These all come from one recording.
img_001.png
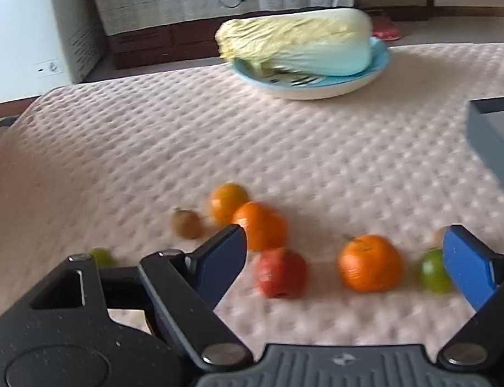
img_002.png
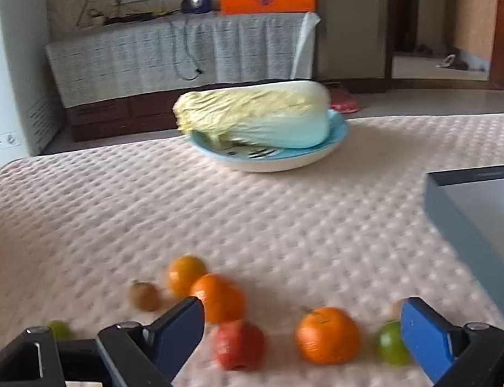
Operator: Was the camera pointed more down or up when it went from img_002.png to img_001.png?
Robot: Down.
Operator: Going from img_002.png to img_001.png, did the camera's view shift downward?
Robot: Yes.
